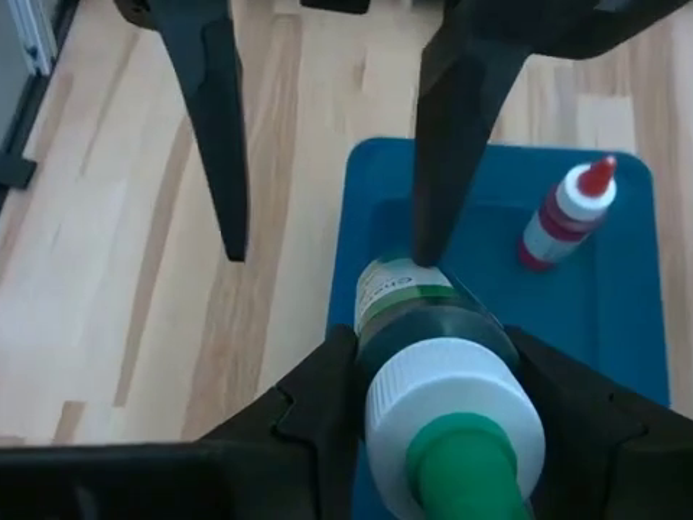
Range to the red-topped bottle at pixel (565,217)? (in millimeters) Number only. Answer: 246
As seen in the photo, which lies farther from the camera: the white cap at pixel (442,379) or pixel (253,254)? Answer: pixel (253,254)
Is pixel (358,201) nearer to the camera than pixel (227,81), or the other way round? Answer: pixel (227,81)
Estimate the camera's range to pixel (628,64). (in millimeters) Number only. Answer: 367
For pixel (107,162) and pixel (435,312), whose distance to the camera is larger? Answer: pixel (107,162)
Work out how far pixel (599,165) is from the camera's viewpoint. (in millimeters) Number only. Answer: 217
